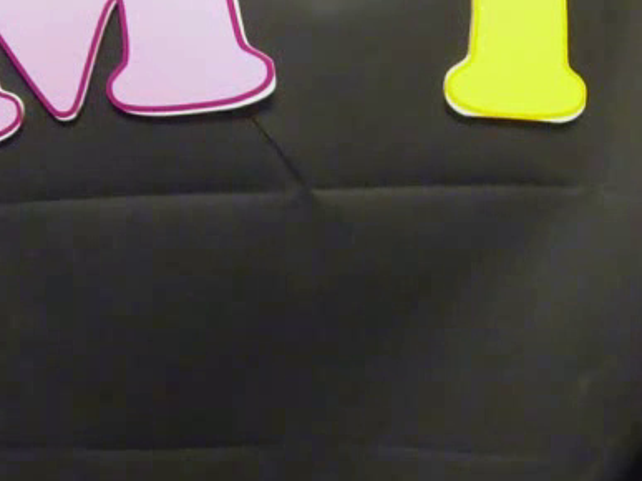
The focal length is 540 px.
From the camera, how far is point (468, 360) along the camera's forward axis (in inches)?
23.27

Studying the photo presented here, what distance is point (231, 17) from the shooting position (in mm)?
457

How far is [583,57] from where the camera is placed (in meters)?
0.510

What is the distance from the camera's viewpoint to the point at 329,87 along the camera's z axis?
490 millimetres

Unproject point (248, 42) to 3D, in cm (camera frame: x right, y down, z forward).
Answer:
(-6.2, -21.5, 46.6)

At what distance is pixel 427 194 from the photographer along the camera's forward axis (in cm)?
53.1

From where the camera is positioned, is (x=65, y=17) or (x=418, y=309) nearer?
(x=65, y=17)

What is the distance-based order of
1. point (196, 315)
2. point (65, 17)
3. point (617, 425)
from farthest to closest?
point (617, 425) → point (196, 315) → point (65, 17)

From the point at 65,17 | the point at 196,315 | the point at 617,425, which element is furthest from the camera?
the point at 617,425

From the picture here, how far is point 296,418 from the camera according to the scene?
0.591 metres

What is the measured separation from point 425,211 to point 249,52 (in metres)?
0.247

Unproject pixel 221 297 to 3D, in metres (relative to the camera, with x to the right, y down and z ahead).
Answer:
(-0.101, 0.067, 0.538)

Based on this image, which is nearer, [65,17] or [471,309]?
[65,17]

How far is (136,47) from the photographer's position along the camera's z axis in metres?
0.454

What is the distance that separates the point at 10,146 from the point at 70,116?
7.4 centimetres

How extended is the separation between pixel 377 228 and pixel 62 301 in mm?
343

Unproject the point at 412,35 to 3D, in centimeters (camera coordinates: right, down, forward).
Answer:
(9.4, -23.1, 48.4)

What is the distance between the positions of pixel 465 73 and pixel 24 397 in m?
0.651

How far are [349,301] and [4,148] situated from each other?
0.401m

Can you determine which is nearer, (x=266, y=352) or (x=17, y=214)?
(x=17, y=214)

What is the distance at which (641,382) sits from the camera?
635 millimetres

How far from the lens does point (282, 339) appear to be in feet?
1.834

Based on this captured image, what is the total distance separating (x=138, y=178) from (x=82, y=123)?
0.279 ft
